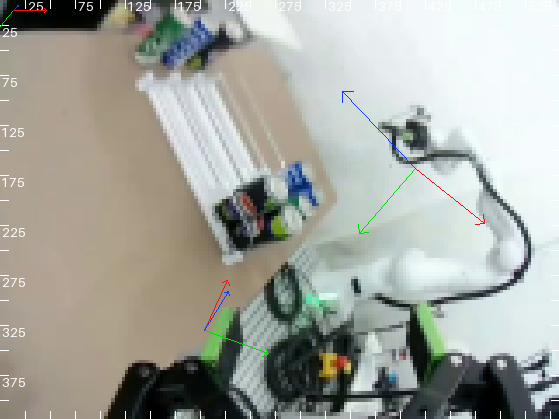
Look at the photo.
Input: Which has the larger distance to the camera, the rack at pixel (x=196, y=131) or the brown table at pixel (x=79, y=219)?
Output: The rack.
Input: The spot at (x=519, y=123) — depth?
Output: 1.49 m.
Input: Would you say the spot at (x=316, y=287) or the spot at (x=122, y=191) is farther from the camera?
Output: The spot at (x=316, y=287).
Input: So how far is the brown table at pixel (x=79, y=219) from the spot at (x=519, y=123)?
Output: 2.14 m.
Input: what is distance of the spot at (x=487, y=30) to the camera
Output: 1.39 m.
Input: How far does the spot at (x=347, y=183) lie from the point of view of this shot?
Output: 2.11 m.
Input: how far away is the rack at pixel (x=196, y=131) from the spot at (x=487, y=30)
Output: 1.89 m.
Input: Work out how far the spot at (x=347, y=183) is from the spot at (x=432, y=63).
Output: 0.99 m.
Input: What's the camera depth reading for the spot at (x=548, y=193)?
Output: 1.51 m.
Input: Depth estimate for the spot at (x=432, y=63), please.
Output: 1.62 m.
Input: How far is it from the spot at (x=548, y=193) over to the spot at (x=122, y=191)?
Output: 2.25 m.
